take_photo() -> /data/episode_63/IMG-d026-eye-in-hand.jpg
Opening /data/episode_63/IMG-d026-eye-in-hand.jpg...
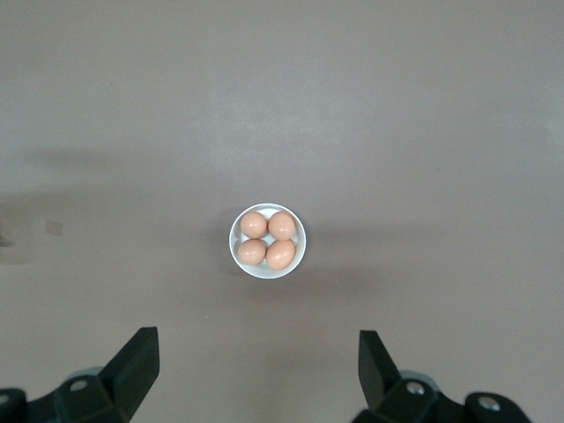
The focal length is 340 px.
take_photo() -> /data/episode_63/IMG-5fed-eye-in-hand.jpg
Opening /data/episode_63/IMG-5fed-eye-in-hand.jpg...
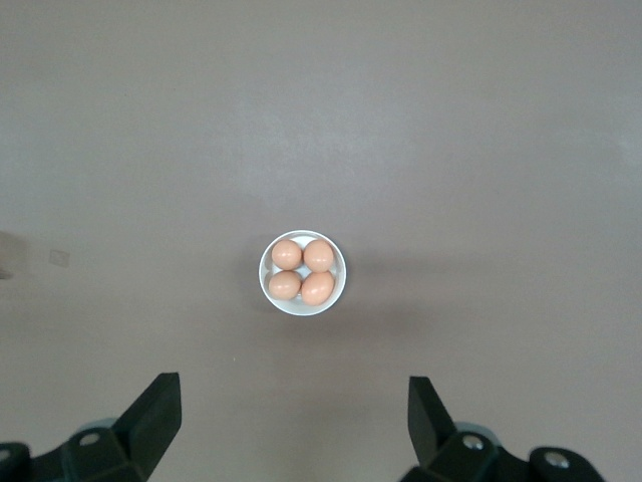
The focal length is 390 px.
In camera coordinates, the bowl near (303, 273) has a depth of 554 mm.
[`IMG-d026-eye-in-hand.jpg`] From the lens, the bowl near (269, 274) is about 541 mm away.
